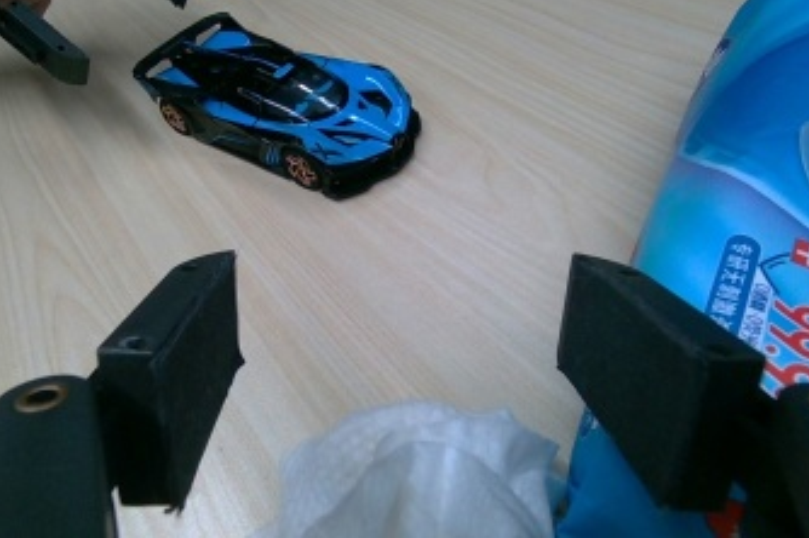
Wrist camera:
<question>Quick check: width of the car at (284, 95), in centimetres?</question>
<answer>roughly 6 cm</answer>
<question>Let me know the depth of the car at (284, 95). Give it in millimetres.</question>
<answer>Maybe 245 mm.</answer>
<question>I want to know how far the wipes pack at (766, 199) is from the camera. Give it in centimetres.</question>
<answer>I'd say 12 cm.</answer>
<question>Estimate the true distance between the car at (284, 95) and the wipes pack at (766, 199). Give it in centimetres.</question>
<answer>Roughly 19 cm.</answer>
